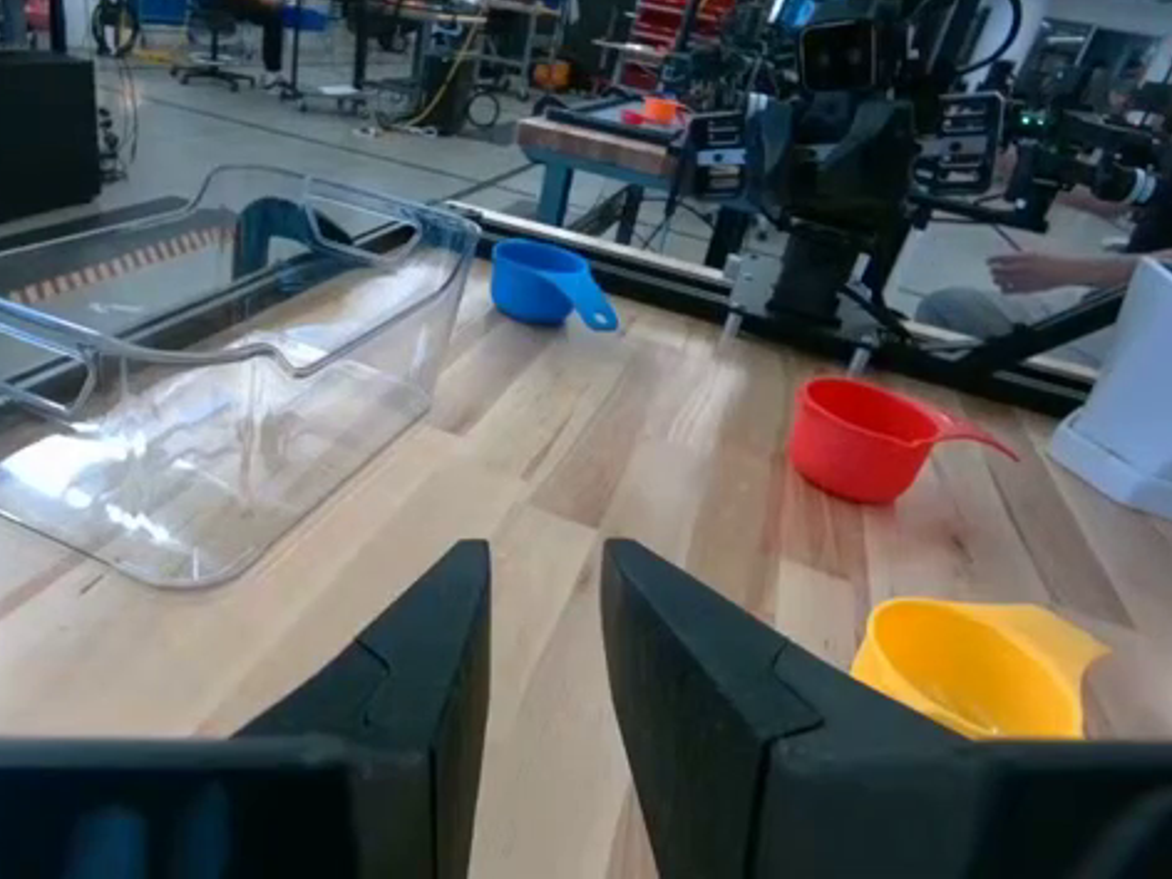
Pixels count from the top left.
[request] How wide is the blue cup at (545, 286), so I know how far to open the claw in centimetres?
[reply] 8.3
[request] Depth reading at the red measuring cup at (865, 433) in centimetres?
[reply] 44.2
